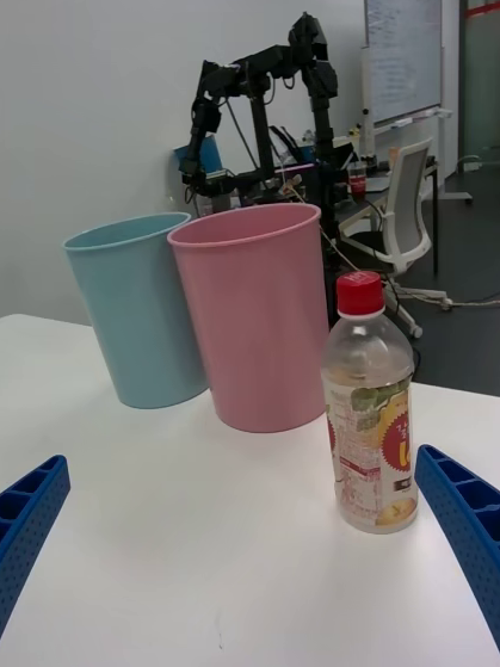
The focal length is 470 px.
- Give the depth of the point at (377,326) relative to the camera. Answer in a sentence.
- Along the camera's viewing axis, the point at (377,326) is 0.33 m out.
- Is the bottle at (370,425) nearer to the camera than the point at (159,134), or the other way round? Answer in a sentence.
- Looking at the point at (159,134) and the bottle at (370,425), the camera sits closer to the bottle at (370,425).
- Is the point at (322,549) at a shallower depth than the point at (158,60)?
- yep
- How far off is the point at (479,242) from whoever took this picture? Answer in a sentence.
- Seen from the camera, the point at (479,242) lies at a depth of 3.53 m.
